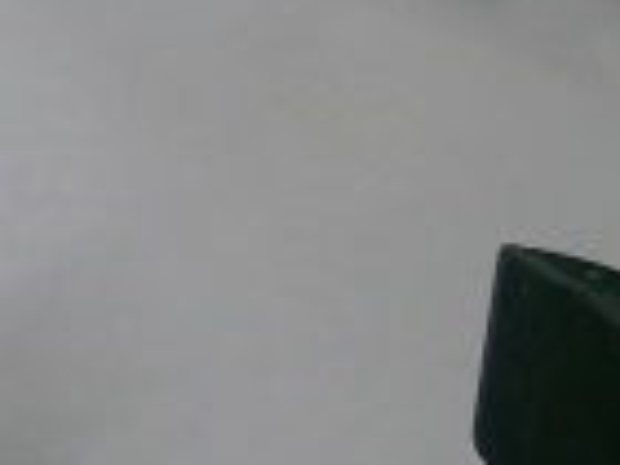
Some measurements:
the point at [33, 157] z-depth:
18.2 cm
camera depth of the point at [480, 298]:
22.5 cm
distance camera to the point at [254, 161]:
21.4 cm
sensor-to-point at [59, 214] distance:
17.8 cm
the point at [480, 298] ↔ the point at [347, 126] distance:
5.0 cm
